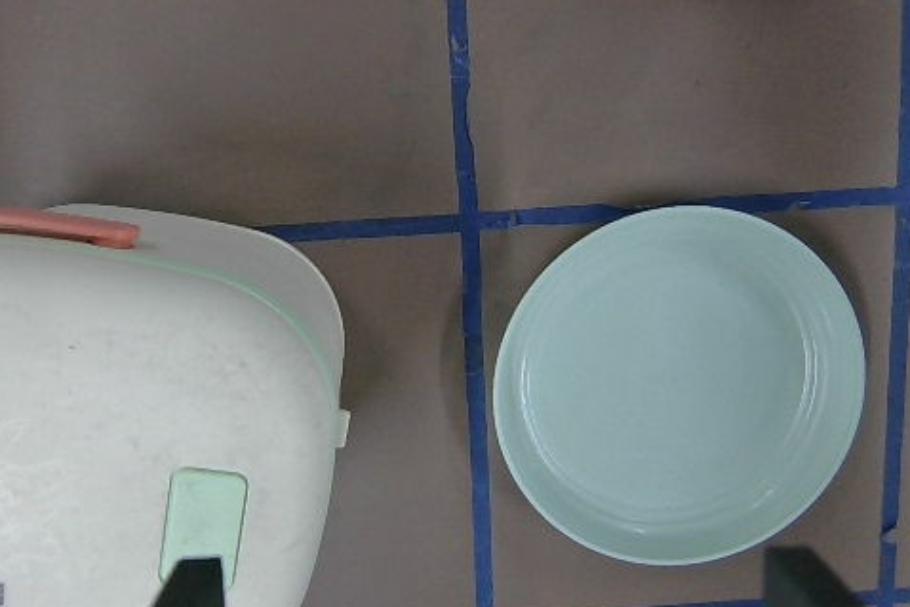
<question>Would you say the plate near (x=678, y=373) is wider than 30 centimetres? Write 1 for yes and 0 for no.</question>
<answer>0</answer>
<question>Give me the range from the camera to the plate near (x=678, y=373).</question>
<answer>483 millimetres</answer>
